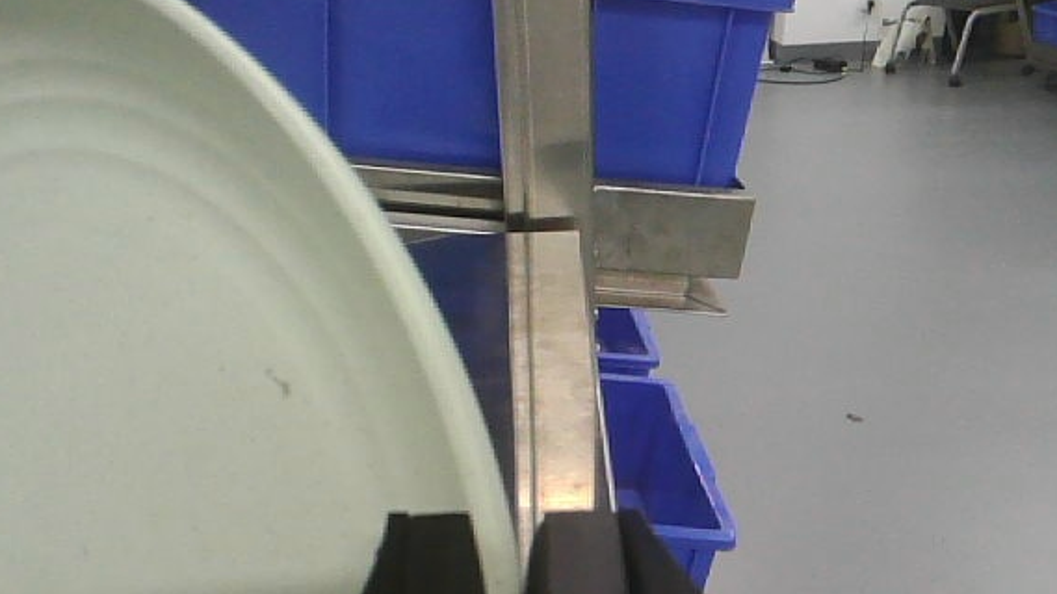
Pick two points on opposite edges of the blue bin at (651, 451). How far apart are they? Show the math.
Physical span ≈ 26.9 cm
Edge pixels: (622, 376), (703, 584)
Span in the image = √((703 - 622)² + (584 - 376)²) = 223 px
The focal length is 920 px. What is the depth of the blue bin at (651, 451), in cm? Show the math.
Depth = focal length × physical span / span in the image = 920 × 26.9 / 223 = 111.0 cm
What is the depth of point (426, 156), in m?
0.688
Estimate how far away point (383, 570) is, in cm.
10.2
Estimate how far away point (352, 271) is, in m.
0.127
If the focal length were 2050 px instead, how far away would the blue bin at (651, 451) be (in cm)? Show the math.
Depth = focal length × physical span / span in the image = 2050 × 26.9 / 223 = 247.3 cm
